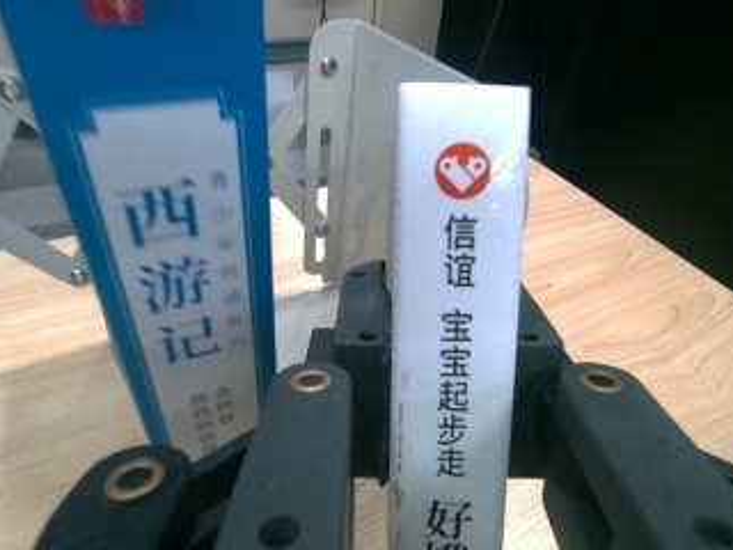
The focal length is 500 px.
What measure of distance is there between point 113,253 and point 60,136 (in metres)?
0.019

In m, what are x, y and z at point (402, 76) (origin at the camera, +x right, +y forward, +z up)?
(0.016, 0.222, 0.089)

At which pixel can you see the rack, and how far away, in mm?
(347, 147), 277 mm

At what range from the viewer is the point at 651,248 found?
0.420 meters

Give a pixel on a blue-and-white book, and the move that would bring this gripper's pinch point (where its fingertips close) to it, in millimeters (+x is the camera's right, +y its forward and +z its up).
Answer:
[172, 230], offset (-41, -37, 14)

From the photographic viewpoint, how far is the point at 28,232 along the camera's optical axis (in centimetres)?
23.5

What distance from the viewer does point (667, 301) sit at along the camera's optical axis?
0.367m

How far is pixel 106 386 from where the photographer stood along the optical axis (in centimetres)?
26.7

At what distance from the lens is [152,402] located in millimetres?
94

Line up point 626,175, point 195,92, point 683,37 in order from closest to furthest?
point 195,92 < point 683,37 < point 626,175

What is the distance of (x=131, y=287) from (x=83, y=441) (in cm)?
20.8

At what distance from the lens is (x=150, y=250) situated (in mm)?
76

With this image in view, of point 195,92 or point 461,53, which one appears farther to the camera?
point 461,53

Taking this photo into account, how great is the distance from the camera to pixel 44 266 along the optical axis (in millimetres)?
249

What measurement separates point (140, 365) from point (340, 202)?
8.56 inches

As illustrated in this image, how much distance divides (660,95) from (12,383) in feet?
3.827

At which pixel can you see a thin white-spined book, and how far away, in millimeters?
(456, 285), 70 millimeters

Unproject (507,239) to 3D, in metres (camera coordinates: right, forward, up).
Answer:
(0.020, 0.068, 0.005)

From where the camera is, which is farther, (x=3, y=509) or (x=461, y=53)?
(x=461, y=53)

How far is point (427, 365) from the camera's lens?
73mm
